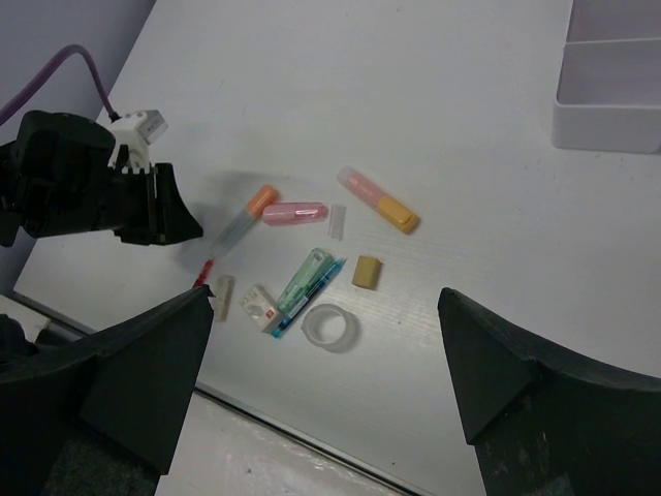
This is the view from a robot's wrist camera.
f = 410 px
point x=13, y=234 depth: 357 mm
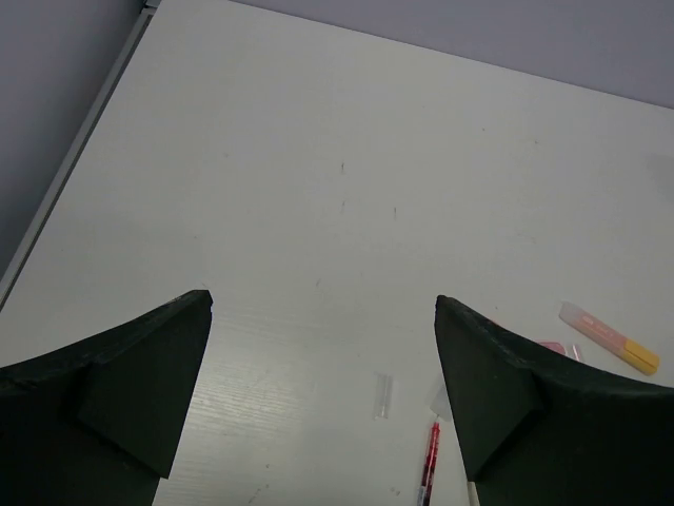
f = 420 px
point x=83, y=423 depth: 77 mm
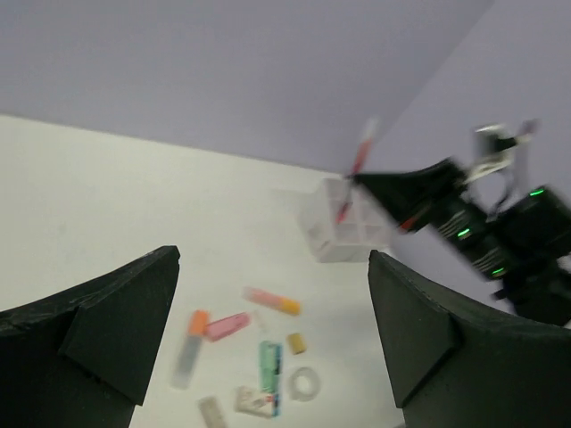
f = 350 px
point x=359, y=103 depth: 948 mm
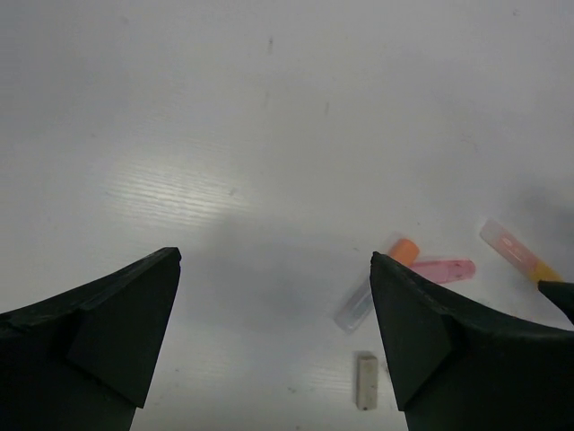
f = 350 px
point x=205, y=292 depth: 347 mm
